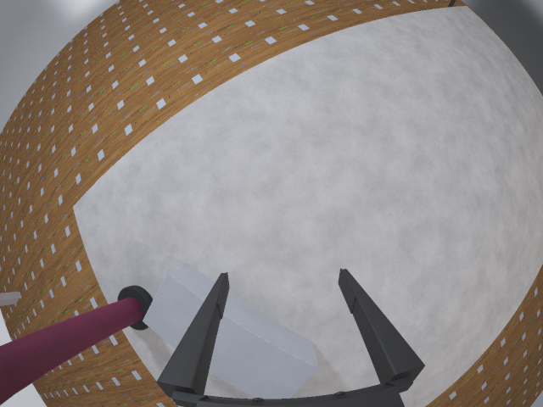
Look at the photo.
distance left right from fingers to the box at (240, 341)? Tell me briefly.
It's 5.2 centimeters left.
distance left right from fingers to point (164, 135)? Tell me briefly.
It's 22.6 centimeters left.
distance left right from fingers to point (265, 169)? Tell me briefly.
It's 1.9 centimeters left.
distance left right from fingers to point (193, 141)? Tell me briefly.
It's 15.7 centimeters left.
